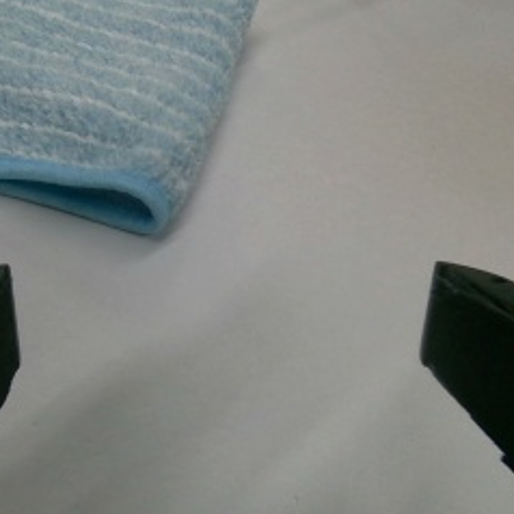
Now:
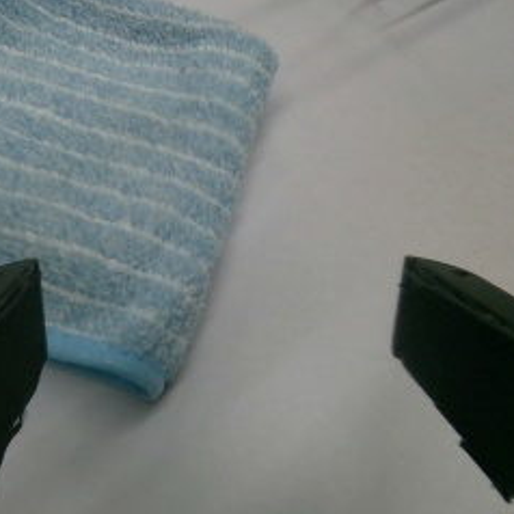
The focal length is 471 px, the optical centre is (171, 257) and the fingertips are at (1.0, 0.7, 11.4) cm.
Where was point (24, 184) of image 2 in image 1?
[40, 61]
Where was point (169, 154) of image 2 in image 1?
[167, 50]
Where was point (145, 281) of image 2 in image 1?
[151, 131]
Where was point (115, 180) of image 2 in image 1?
[121, 64]
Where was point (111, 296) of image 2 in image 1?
[120, 140]
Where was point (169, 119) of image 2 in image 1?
[167, 25]
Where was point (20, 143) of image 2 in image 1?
[35, 34]
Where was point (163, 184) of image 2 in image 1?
[163, 69]
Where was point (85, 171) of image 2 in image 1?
[94, 57]
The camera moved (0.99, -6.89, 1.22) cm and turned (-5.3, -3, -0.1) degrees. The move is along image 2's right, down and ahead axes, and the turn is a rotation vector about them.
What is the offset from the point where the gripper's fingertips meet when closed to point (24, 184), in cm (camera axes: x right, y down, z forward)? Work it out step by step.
In image 1: (40, 61)
Lens distortion: small
Without the rotation = (40, 61) rotated by (5.3, 3, 0.1) degrees = (61, 11)
Parallax in y = 11 - 184 = -173 px
Pixels from centre = 11 - 257 = -246 px
Depth = (focal length * move down - pixels from centre * move ahead) / parallax = (471 * (-6.89) - (-246) * 1.22) / (-173) = (-3245.19 - (-300.12)) / (-173) = -2945.07 / (-173) = 17.0 cm
Right of the camera = (x - centre x) * depth / focal length = (24 - 171) * 17.0 / 471 = -5.3 cm
Down from the camera = (y - centre y) * depth / focal length = (184 - 257) * 17.0 / 471 = -2.6 cm
Offset = (right, down, depth) - fingertips = (-5.3, -2.6, 17.0) - (1.0, 0.7, 11.4) = (-6.3, -3.3, 5.6) cm
Between the fingers? no
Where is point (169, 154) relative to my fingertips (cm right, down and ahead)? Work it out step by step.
In image 1: (167, 50)
Lens distortion: small
Without the rotation = (167, 50) rotated by (5.3, 3, 0.1) degrees = (193, -5)
Parallax in y = -5 - 154 = -159 px
Pixels from centre = -5 - 257 = -262 px
Depth = (focal length * move down - pixels from centre * move ahead) / parallax = (471 * (-6.89) - (-262) * 1.22) / (-159) = (-3245.19 - (-319.64)) / (-159) = -2925.55 / (-159) = 18.4 cm
Right of the camera = (x - centre x) * depth / focal length = (169 - 171) * 18.4 / 471 = -0.1 cm
Down from the camera = (y - centre y) * depth / focal length = (154 - 257) * 18.4 / 471 = -4.0 cm
Offset = (right, down, depth) - fingertips = (-0.1, -4.0, 18.4) - (1.0, 0.7, 11.4) = (-1.1, -4.7, 7.0) cm
Between the fingers? no
